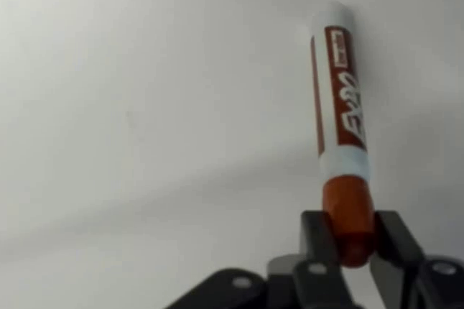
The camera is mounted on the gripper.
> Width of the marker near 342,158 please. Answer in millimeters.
16 millimeters
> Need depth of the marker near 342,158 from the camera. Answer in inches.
6.7 inches
